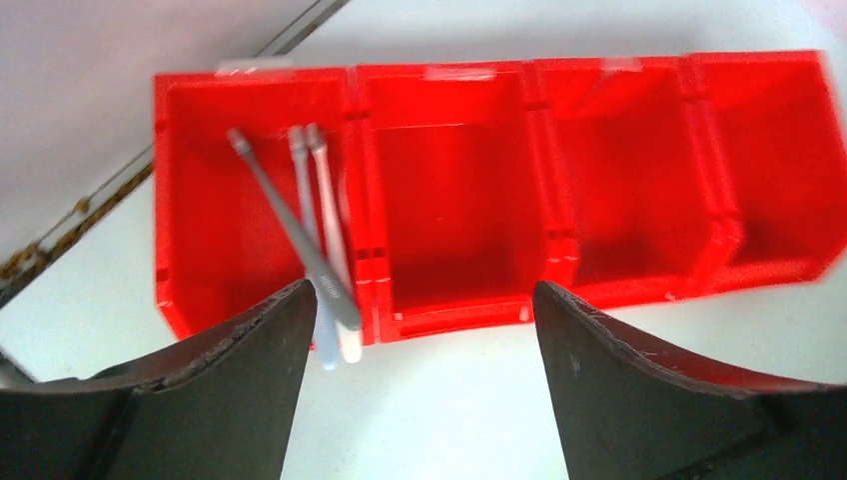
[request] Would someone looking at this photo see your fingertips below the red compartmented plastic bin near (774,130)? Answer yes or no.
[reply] Yes.
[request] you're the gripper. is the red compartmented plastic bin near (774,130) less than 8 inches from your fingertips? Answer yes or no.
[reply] No.
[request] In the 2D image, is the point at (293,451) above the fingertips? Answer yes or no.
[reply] No.
